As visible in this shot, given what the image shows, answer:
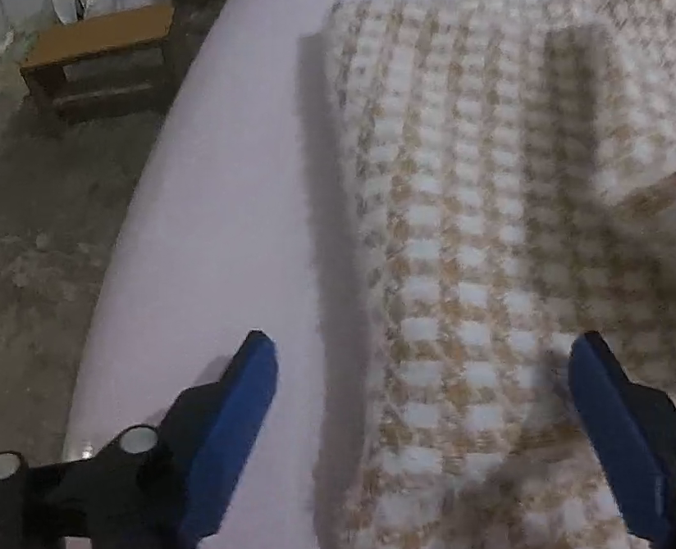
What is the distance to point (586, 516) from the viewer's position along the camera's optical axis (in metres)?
0.10

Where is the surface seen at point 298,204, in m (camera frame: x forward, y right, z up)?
(0.163, -0.013, 0.022)

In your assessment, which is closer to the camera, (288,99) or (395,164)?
(395,164)

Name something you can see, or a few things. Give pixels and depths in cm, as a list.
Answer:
- checked coat [582,239]: 14.0 cm
- bed [221,190]: 16.9 cm

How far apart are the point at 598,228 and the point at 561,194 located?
0.055 feet

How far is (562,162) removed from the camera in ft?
0.50

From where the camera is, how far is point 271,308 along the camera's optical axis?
146mm

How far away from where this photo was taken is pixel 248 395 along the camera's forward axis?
10.5cm

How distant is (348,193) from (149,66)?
86.4 centimetres

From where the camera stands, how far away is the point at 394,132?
15.4 centimetres

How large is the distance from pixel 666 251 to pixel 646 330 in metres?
0.03

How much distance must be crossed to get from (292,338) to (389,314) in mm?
30

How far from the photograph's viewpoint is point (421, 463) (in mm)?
107

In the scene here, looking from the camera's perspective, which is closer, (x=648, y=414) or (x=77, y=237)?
(x=648, y=414)

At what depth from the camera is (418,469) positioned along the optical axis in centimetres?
10.7

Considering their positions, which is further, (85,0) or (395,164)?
(85,0)

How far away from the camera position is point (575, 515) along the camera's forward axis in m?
0.10

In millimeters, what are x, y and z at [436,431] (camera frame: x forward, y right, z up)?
(110, 21, -36)
